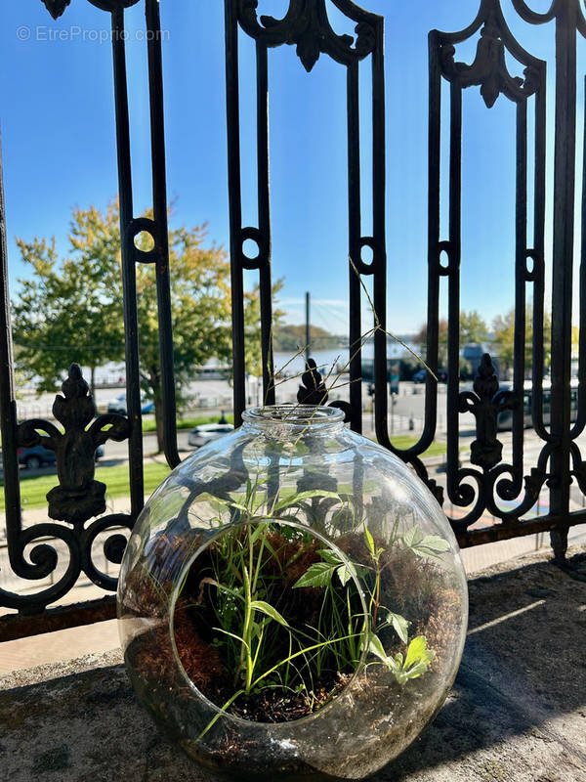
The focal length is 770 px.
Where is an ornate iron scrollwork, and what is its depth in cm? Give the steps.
Position in the image: (74, 450)
Endpoints: (74, 364), (74, 524)
Size in the image = 524 − 364 = 160 px
Real size ≈ 16.0 cm
Distance = focal length × real size ÷ size in the image = 770 × 16.0 ÷ 160 = 77.0 cm
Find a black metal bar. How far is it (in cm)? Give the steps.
Position in the image: (128, 266)
Endpoints: (120, 8), (136, 516)
Size in the image = √((136 − 120)² + (516 − 8)²) = 508 px
Real size ≈ 52.0 cm
Distance = focal length × real size ÷ size in the image = 770 × 52.0 ÷ 508 = 78.8 cm
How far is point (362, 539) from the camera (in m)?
0.57
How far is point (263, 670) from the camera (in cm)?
56.6
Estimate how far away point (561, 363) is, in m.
1.03
